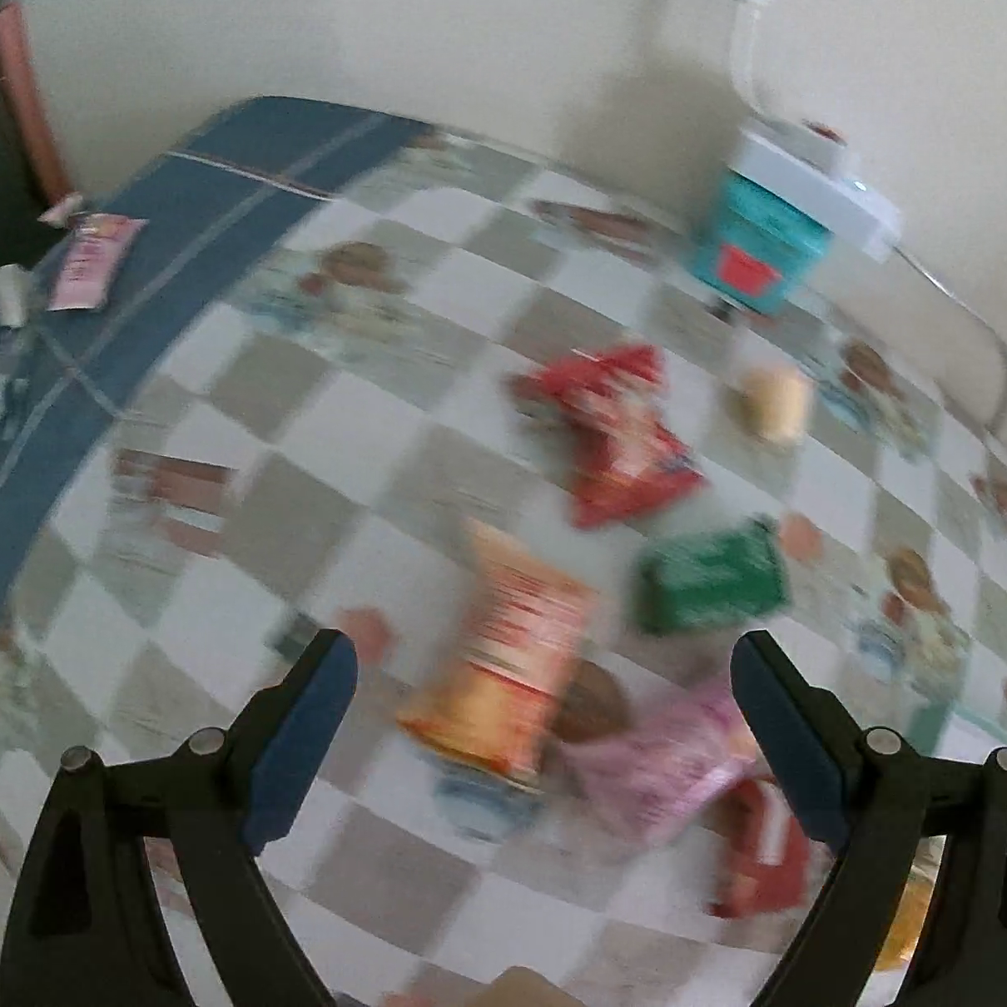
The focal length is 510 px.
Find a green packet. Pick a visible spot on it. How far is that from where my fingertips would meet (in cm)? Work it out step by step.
Where the fingertips would meet: at (539, 630), depth: about 13.1 cm
Green packet: at (714, 583), depth: about 23.0 cm
Forward = object depth - fingertip depth = 23.0 - 13.1 = 9.9 cm
Right of the fingertips: about 8.2 cm
Down from the fingertips: about 0.6 cm
Distance = sqrt(forward^2 + right^2 + down^2) = sqrt(9.9^2 + 8.2^2 + 0.6^2) = 12.9 cm
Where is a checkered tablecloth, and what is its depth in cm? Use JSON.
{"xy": [277, 442], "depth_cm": 24.8}
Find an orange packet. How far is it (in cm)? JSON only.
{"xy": [510, 667], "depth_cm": 18.9}
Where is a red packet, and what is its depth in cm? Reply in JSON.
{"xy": [764, 858], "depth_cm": 18.1}
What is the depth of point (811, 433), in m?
0.306
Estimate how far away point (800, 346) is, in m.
0.336
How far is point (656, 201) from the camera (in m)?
0.370
